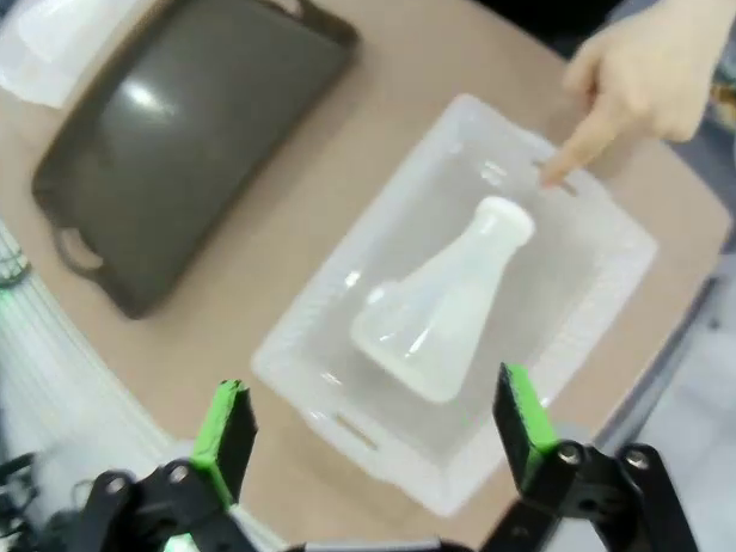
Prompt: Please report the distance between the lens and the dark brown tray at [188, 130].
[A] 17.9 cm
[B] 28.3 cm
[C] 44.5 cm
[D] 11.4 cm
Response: [C] 44.5 cm

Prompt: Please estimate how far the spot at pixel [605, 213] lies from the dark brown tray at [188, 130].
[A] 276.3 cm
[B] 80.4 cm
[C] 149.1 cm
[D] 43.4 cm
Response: [D] 43.4 cm

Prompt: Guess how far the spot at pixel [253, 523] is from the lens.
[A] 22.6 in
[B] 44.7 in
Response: [A] 22.6 in

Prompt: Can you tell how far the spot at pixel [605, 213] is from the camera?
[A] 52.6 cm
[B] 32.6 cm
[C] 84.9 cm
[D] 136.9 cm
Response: [B] 32.6 cm

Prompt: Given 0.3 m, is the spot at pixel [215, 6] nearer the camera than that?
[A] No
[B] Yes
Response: [A] No

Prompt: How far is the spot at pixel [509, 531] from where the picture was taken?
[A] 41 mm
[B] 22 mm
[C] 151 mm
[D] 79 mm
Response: [D] 79 mm

